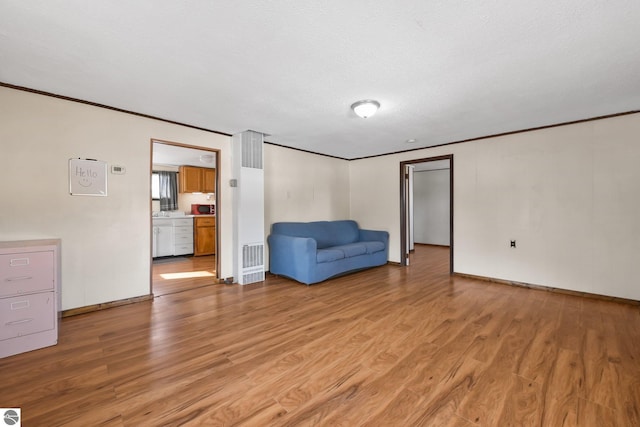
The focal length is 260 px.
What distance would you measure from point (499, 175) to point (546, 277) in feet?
5.27

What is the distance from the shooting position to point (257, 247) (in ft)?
13.9

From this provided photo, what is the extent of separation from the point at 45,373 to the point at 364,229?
4985 mm

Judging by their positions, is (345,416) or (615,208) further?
(615,208)

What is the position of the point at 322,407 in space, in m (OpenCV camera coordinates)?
(0.01, 1.12, 1.53)

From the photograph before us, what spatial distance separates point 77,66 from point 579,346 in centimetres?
477

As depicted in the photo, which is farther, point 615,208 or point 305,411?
point 615,208

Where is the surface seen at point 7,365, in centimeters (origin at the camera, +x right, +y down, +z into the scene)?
(-229, 111, 194)

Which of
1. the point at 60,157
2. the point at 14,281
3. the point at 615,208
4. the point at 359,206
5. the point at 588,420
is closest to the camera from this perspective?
the point at 588,420

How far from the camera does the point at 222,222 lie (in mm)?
4102

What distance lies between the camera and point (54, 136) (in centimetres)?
276

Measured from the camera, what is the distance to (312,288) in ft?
12.7

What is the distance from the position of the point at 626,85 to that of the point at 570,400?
9.52ft

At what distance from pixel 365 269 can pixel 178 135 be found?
3.79 metres

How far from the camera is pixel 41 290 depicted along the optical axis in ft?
7.29

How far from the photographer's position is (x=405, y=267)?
206 inches

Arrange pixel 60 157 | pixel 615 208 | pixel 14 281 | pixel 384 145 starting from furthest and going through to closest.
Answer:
pixel 384 145 → pixel 615 208 → pixel 60 157 → pixel 14 281

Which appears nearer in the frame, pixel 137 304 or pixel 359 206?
pixel 137 304

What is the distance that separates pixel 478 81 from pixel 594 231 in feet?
8.92

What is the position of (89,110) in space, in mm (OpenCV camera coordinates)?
(-2577, -1151, 2961)

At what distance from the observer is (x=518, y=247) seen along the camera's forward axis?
3988mm

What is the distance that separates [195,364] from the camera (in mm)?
1956

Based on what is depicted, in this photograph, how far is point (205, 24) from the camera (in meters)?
1.70
